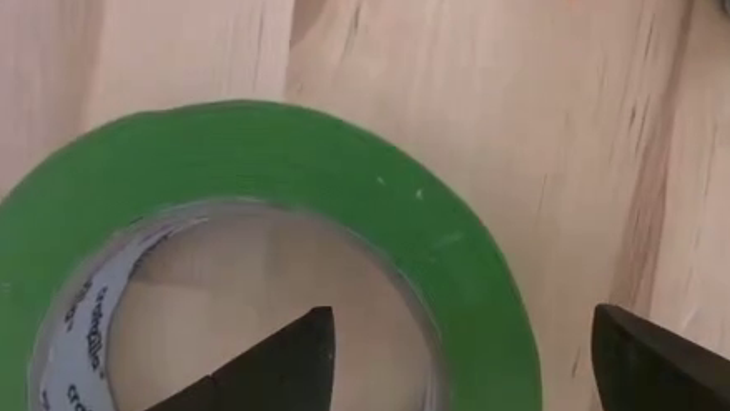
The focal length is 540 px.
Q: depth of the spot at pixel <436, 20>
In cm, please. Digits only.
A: 12.6
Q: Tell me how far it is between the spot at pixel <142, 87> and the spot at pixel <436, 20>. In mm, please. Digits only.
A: 69
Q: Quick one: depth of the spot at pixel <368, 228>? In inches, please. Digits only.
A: 4.0
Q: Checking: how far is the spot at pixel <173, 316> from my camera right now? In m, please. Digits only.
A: 0.130
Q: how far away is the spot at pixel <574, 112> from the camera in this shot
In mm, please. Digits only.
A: 124
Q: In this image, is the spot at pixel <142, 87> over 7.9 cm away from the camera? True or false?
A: True
